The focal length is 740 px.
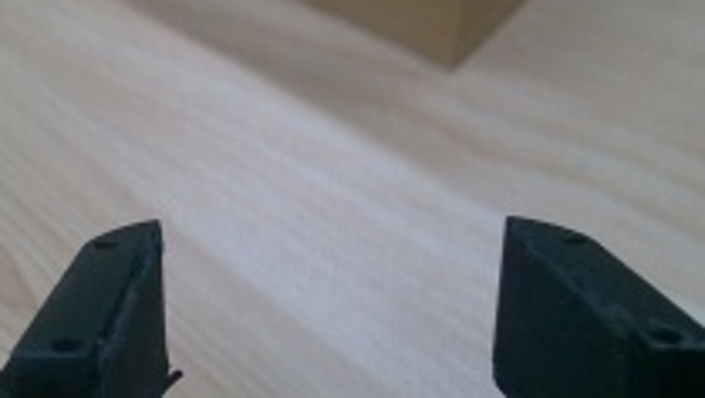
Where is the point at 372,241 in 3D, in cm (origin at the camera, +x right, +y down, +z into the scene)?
(0.4, 1.1, 18.3)

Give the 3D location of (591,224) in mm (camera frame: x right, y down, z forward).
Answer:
(58, 6, 187)

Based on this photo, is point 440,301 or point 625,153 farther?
point 625,153

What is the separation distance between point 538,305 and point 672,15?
7.07 inches

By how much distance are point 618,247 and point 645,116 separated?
4.7cm

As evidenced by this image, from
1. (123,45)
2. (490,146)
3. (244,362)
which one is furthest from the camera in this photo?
(123,45)

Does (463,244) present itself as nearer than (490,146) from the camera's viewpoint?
Yes

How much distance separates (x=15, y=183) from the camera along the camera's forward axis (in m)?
0.19

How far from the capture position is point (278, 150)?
0.20 metres

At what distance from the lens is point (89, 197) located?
0.625 ft

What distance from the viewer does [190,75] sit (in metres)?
0.22

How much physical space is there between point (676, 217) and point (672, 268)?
0.051 feet

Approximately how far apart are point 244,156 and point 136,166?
0.03m

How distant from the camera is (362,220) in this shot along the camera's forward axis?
0.613 feet

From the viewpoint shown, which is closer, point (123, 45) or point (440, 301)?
point (440, 301)

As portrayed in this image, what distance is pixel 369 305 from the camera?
17.1 centimetres

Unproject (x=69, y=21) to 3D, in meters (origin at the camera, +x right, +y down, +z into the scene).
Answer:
(-0.095, -0.059, 0.237)

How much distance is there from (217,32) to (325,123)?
0.05 metres

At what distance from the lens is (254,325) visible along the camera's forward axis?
0.549ft

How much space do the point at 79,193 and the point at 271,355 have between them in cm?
7.2

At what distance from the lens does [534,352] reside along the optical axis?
0.295ft

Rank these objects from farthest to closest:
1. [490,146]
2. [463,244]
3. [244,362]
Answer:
1. [490,146]
2. [463,244]
3. [244,362]

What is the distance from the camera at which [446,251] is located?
181mm
